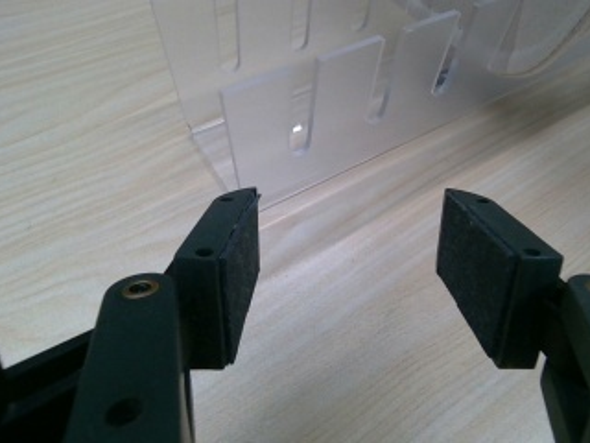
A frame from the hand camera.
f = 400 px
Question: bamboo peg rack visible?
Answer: Nope

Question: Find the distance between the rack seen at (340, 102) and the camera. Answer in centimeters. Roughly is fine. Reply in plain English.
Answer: 15 centimeters.

